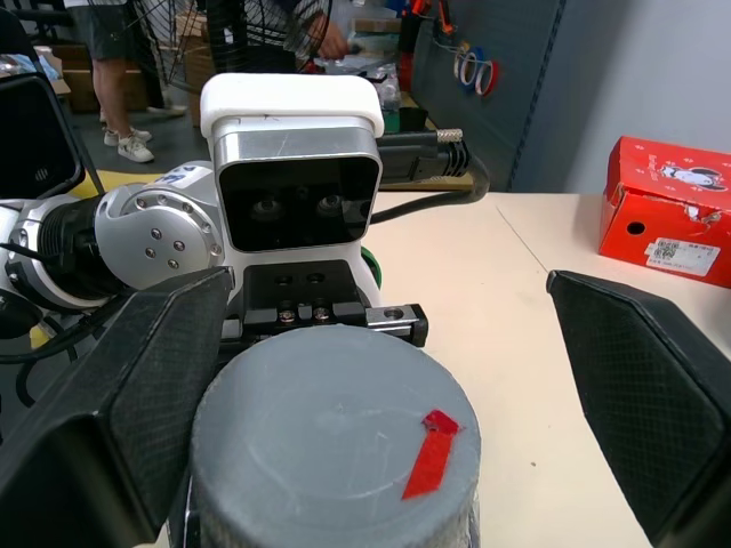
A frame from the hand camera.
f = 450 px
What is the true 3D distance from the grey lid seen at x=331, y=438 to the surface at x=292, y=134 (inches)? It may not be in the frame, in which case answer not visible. 3.0
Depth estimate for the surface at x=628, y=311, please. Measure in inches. 2.9
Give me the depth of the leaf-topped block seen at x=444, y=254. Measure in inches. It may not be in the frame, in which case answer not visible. not visible
